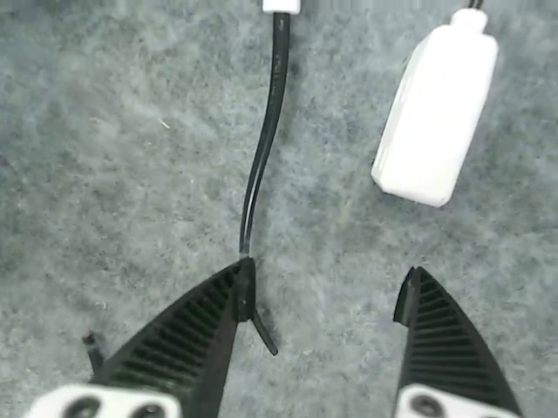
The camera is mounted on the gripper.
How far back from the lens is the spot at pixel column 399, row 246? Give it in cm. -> roughly 15.6 cm
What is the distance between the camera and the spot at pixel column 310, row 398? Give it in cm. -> roughly 17.2 cm
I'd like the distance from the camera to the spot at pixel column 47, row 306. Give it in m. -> roughly 0.160 m
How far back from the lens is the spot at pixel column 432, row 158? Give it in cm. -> roughly 12.0 cm
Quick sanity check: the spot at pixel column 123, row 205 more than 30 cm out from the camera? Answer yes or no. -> no
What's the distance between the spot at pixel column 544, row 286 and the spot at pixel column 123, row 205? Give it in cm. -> roughly 17.1 cm
